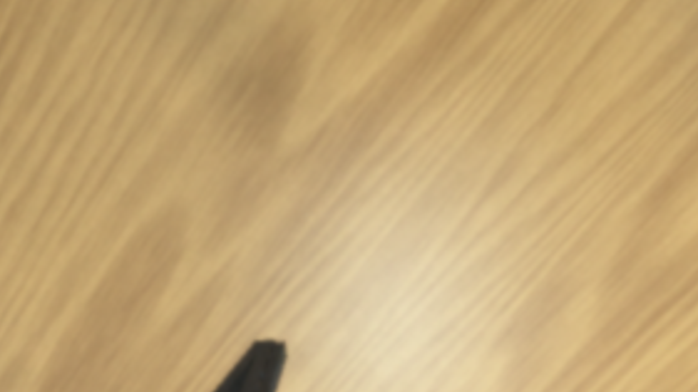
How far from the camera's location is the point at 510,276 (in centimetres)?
16.1

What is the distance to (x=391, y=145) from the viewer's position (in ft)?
0.482

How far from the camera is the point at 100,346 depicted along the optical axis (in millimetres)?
184

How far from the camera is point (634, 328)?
0.542ft

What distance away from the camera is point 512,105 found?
139 mm

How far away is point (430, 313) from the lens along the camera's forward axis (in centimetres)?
16.9

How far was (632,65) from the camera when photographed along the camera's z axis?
0.131 metres

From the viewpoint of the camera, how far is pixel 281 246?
0.535 feet

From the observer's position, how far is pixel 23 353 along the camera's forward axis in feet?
0.613
